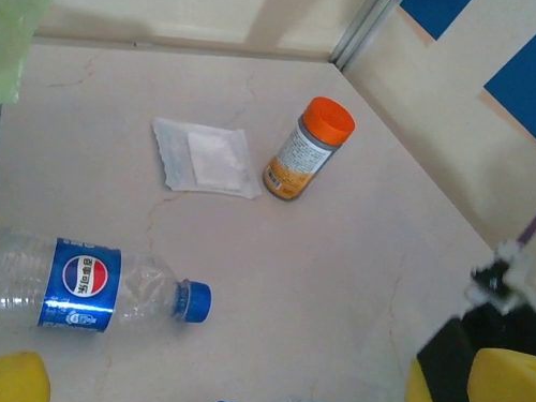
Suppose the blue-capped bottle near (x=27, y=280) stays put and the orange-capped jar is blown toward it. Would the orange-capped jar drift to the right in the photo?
no
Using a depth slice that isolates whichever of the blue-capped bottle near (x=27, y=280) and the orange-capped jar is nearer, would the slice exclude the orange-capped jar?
yes
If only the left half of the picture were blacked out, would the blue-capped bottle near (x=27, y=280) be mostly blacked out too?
yes
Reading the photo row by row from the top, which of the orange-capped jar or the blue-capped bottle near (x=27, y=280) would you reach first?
the orange-capped jar
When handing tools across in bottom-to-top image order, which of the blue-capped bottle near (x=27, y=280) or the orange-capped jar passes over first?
the blue-capped bottle
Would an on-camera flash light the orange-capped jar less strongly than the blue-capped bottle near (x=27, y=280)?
yes
